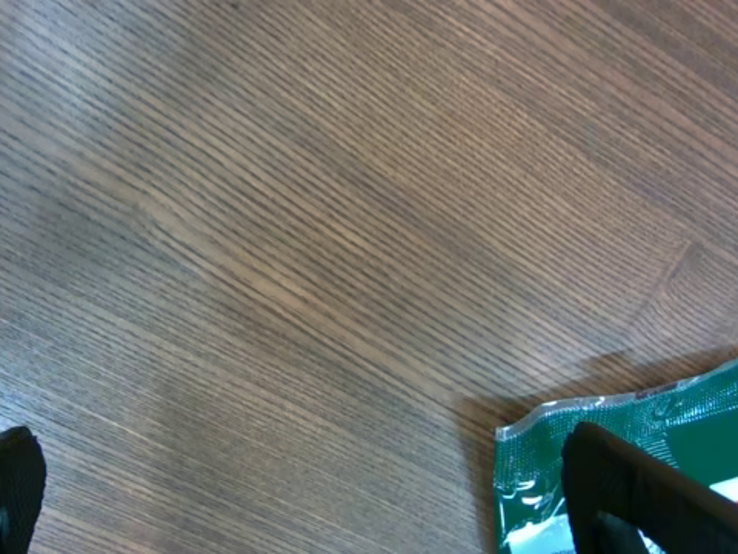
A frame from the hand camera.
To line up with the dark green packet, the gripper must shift right.
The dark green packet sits 17.4 centimetres from the camera.
